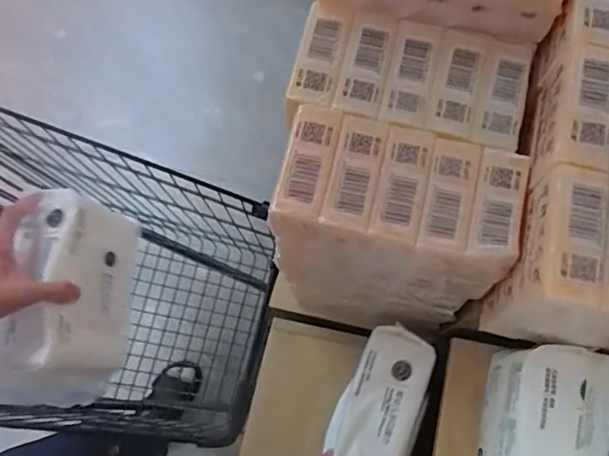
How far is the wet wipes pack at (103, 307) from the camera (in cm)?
54.1
